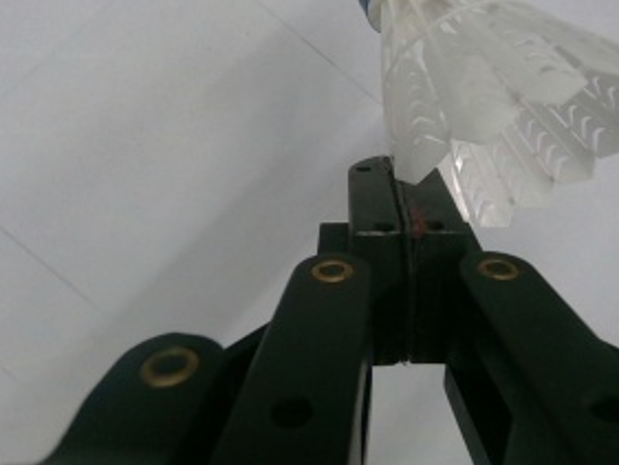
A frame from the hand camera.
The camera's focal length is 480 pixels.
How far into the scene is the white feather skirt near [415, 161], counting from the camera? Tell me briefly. Looks like 10.7 cm.
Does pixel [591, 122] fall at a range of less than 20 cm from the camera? yes
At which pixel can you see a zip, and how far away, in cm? I can't spot any zip.
